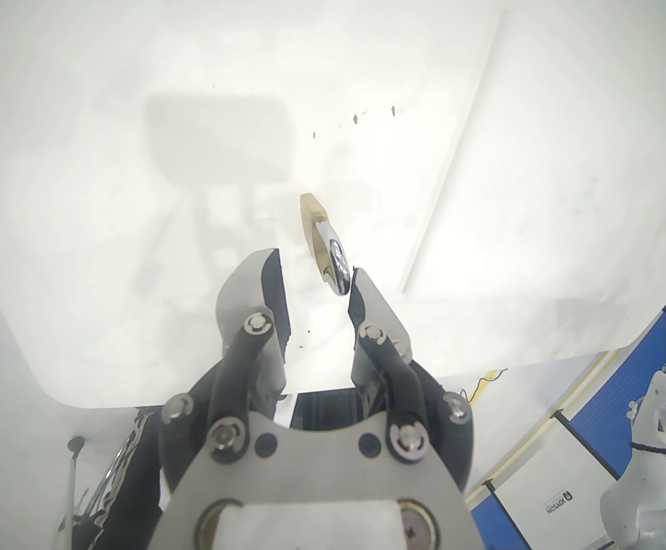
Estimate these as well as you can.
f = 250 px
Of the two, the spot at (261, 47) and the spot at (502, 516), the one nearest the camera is the spot at (261, 47).
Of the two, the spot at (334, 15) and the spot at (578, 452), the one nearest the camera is the spot at (334, 15).
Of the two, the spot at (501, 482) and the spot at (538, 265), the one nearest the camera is the spot at (538, 265).
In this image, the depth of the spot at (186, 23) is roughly 10.0 cm.
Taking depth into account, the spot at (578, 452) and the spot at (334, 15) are 406.4 cm apart.
